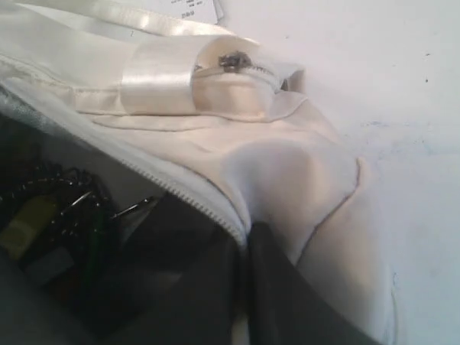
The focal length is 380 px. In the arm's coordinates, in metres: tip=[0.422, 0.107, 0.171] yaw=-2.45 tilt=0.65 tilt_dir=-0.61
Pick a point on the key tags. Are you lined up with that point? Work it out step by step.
Key tags: at (92, 235)
Going straight down, the gripper lands at: (281, 252)
Offset right in the picture ≈ -0.112 m
Offset up in the picture ≈ 0.008 m
Picture right, in the arm's axes = (cos(yaw), sin(yaw)) = (cos(-2.45), sin(-2.45)) = (-0.770, -0.638)
Picture up, in the arm's axes = (-sin(yaw), cos(yaw)) = (0.638, -0.770)
Move = offset right × picture right + offset up × picture up = -0.112 × (-0.770, -0.638) + 0.008 × (0.638, -0.770) = (0.091, 0.065) m
Target = tip + move = (0.422, 0.107) + (0.091, 0.065) = (0.513, 0.172) m
Distance to move = √(0.091² + 0.065²) = 0.112 m
Lined up (within 0.02 m)? 0.112 ≥ 0.02, so no
